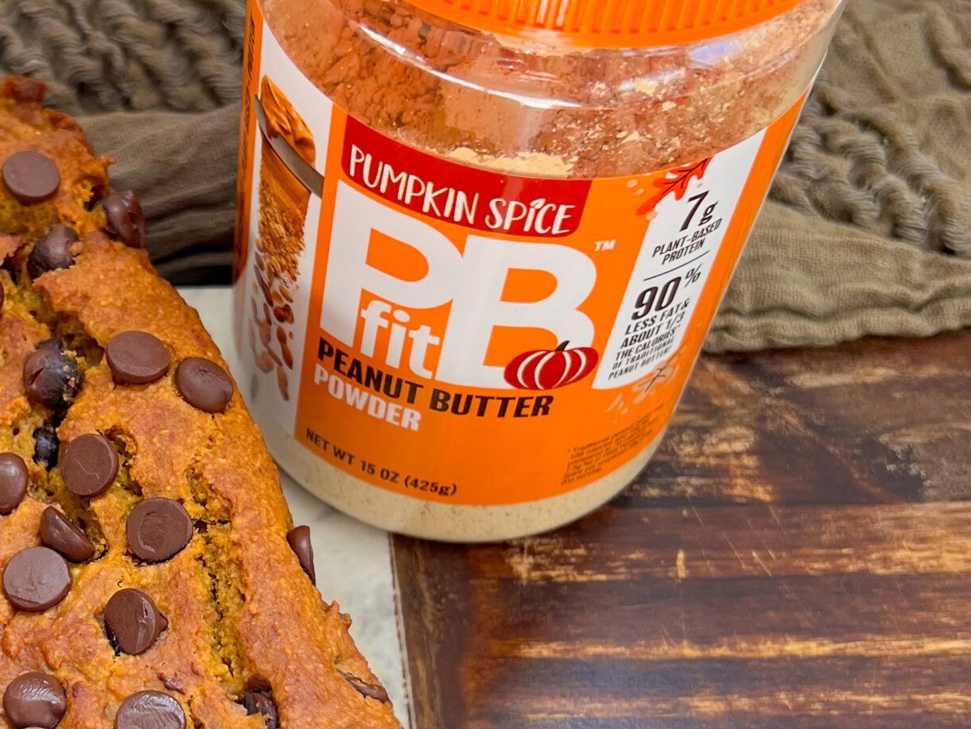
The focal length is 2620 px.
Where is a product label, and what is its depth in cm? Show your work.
Pixel: (470, 296)
Opposite edges: (236, 263), (708, 328)
Size in the image = √((708 - 236)² + (328 - 263)²) = 476 px
True size ≈ 8.4 cm
Depth = focal length · true size / size in the image = 2620 · 8.4 / 476 = 46.2 cm
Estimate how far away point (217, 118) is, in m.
0.558
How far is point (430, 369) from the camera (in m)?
0.469
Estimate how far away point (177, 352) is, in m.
0.468
